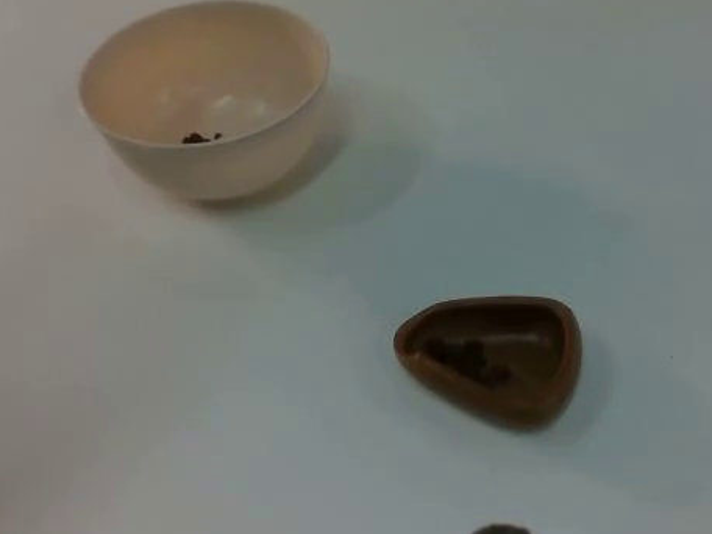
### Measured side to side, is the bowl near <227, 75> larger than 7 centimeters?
yes

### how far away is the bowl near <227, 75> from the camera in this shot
approx. 62.6 centimeters

